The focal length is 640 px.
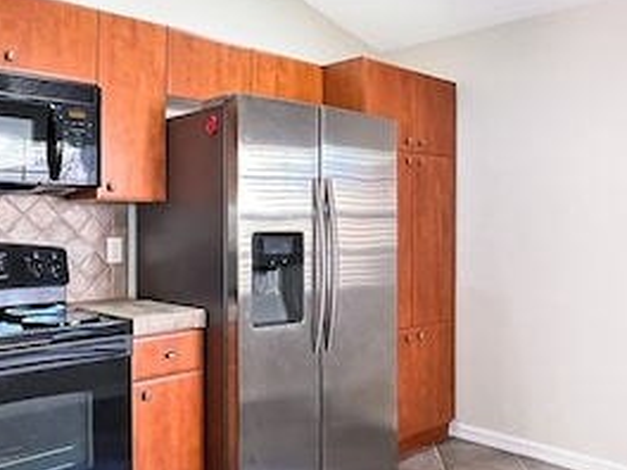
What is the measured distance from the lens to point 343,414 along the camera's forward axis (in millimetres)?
2930

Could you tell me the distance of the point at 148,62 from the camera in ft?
9.39

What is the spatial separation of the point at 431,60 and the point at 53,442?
119 inches

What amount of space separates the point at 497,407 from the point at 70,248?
2.52 meters

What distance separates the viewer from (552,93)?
346 cm

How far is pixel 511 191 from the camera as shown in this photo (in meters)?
3.65

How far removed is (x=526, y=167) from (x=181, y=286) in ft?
6.68

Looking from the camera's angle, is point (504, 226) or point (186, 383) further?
point (504, 226)

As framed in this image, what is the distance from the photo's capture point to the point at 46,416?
2.31 m

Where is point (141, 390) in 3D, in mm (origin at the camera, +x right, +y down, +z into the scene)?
(-649, 592, 2542)

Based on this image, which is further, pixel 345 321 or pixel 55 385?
pixel 345 321

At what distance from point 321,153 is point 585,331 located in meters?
1.76

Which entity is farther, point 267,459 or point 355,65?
point 355,65

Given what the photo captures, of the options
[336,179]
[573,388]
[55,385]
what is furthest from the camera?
[573,388]

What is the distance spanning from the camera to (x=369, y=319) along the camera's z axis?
3044 mm

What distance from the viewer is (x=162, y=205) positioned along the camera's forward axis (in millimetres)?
2953

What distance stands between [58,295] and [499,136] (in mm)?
2509

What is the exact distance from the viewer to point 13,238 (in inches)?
109

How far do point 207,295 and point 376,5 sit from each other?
6.77 ft

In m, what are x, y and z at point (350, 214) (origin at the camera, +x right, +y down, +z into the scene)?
(0.18, -0.10, 2.96)

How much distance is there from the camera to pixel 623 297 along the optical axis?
3205 mm

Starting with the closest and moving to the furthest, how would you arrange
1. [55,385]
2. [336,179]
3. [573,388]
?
1. [55,385]
2. [336,179]
3. [573,388]

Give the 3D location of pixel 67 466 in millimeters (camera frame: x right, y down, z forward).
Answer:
(-850, 808, 2352)
